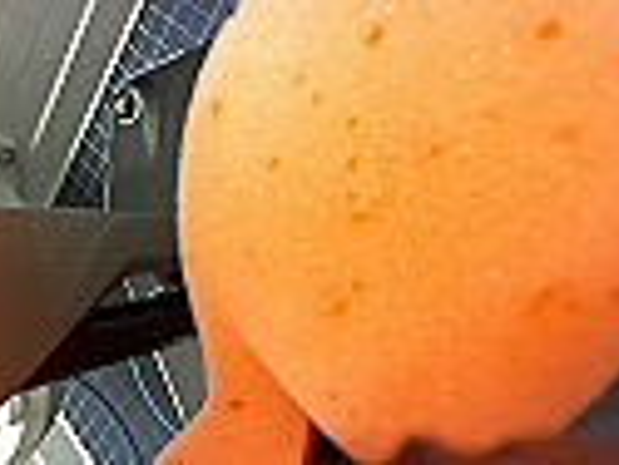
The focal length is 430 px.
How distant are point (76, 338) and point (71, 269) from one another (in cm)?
3.5

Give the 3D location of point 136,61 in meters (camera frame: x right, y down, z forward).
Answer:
(-0.404, -0.398, 0.983)

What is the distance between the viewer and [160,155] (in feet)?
1.927

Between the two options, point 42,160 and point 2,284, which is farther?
point 42,160

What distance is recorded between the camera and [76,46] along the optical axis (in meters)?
1.042

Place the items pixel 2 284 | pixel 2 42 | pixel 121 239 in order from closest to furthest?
pixel 2 284 < pixel 121 239 < pixel 2 42

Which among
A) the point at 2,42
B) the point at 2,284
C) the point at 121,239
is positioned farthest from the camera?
the point at 2,42

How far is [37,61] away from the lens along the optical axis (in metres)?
0.995

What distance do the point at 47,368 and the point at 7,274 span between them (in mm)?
51

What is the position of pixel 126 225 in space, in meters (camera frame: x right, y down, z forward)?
(-0.092, -0.004, 0.211)

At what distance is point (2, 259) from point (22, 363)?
0.140 feet

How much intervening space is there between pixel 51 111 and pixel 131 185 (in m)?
0.683

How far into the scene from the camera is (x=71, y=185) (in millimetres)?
1092

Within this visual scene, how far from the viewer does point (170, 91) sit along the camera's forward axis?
59.1cm

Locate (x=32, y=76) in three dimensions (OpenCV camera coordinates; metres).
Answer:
(-0.672, -0.379, 1.003)

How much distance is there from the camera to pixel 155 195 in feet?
1.917

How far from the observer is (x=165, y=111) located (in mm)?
592

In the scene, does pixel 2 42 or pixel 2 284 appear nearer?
pixel 2 284

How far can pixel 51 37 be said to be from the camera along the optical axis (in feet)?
3.243

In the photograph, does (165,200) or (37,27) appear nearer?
(165,200)

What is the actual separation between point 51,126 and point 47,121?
24 millimetres

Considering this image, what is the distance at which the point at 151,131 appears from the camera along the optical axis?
0.600 metres

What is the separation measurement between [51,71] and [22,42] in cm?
9.3
